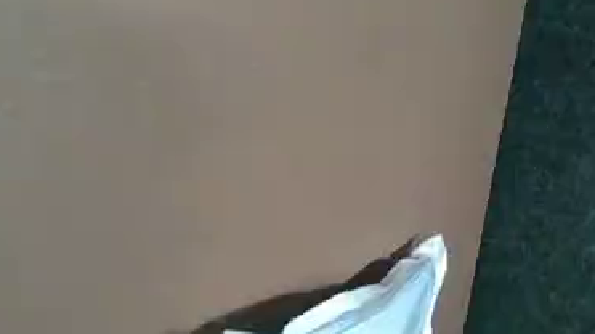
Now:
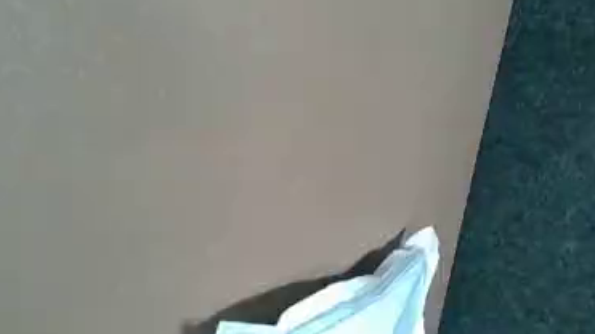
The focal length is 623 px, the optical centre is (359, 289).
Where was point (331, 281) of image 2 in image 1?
[334, 292]
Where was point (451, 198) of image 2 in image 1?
[467, 206]
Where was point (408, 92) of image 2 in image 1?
[409, 106]
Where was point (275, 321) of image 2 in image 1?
[279, 332]
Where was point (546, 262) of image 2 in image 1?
[568, 266]
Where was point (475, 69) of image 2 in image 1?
[485, 79]
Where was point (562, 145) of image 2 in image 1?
[580, 148]
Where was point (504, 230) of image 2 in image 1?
[525, 235]
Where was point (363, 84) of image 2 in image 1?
[358, 102]
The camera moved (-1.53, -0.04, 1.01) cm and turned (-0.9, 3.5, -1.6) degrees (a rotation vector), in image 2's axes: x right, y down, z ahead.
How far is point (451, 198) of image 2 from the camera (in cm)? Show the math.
Same point in image 1: (467, 206)
Lens distortion: small
With the camera's turn undone = (467, 206) rotated by (0.9, -3.5, 1.6) degrees = (431, 199)
Parallax in x = 431 - 451 = -20 px
Pixels from centre = 431 - 359 = 72 px
Depth = (focal length * move right - pixels from centre * move ahead) / parallax = (623 * (-1.53) - 72 * 1.01) / (-20) = (-953.19 - 72.72) / (-20) = -1025.91 / (-20) = 51.3 cm
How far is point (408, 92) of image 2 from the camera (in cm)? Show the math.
Same point in image 1: (409, 106)
Lens distortion: small
With the camera's turn undone = (409, 106) rotated by (0.9, -3.5, 1.6) degrees = (376, 97)
Parallax in x = 376 - 408 = -32 px
Pixels from centre = 376 - 359 = 17 px
Depth = (focal length * move right - pixels from centre * move ahead) / parallax = (623 * (-1.53) - 17 * 1.01) / (-32) = (-953.19 - 17.17) / (-32) = -970.36 / (-32) = 30.3 cm
